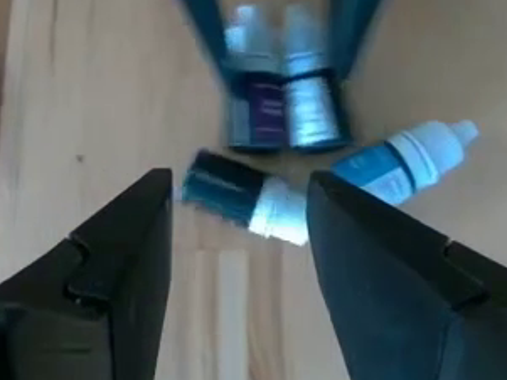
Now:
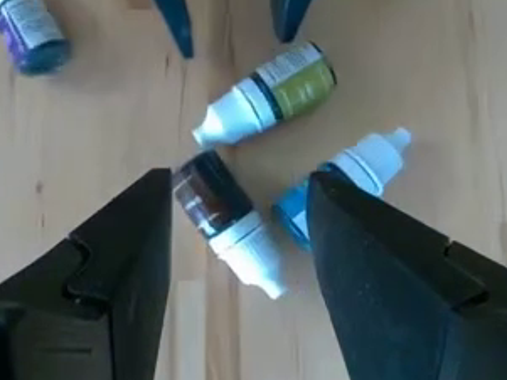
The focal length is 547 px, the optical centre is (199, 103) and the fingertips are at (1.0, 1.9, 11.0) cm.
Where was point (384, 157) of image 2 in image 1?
[444, 145]
